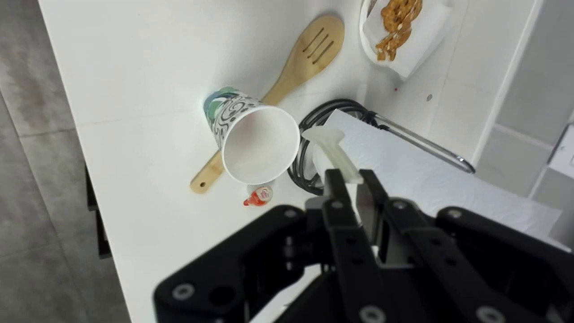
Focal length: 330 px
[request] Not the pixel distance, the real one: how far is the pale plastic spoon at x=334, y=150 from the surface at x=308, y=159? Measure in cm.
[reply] Roughly 33.0 centimetres.
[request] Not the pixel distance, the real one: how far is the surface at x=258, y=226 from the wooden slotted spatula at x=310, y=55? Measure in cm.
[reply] Roughly 36.3 centimetres.
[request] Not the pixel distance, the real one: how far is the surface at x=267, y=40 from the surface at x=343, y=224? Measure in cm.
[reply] Roughly 33.6 centimetres.
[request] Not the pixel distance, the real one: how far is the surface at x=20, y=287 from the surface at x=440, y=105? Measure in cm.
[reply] Roughly 158.7 centimetres.
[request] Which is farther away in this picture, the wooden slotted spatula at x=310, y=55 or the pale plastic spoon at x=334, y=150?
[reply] Looks like the wooden slotted spatula.
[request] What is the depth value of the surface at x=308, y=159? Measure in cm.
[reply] The surface at x=308, y=159 sits about 51.5 centimetres away.
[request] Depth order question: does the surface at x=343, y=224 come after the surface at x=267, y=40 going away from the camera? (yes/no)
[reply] No
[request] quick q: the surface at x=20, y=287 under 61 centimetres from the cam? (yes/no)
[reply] No
